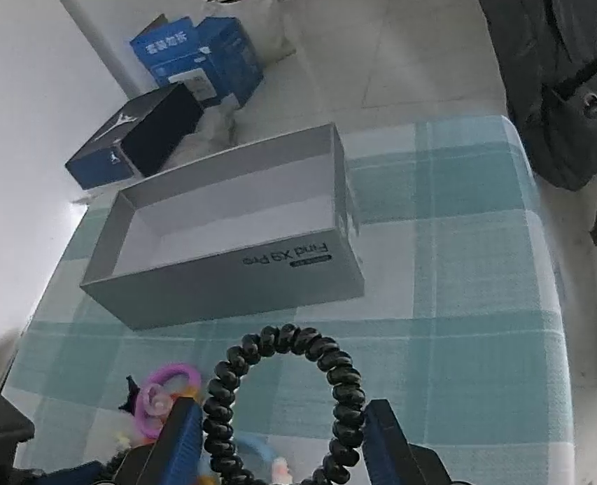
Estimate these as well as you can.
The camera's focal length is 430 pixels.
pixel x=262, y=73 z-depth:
1.560m.
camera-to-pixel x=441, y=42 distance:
1.334m.
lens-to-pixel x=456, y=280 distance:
0.241m.
